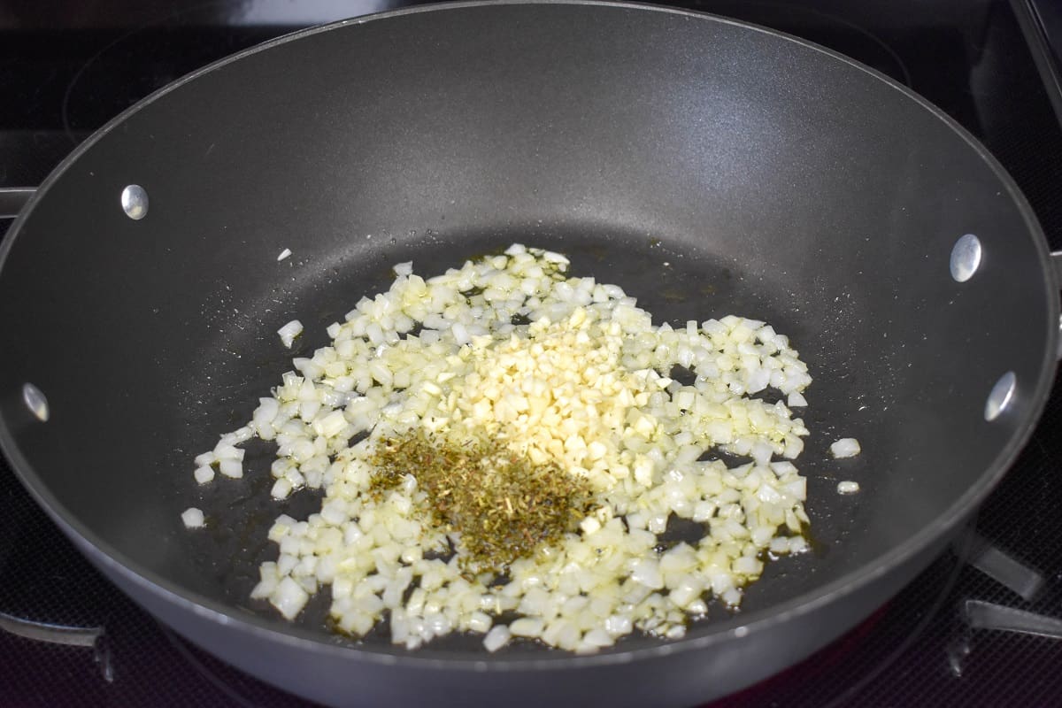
Q1. Say how far the dried herb seasoning at (483, 495) is from the diced onion at (543, 414). Write numbers in words.
A1. Three centimetres.

Q2. camera to the dried herb seasoning at (483, 495) distance pls
Write numbers in words.
A2. Forty-nine centimetres.

Q3. How long does the diced onion at (543, 414) measure from end to end? Write numbers in words.
A3. Twenty centimetres.

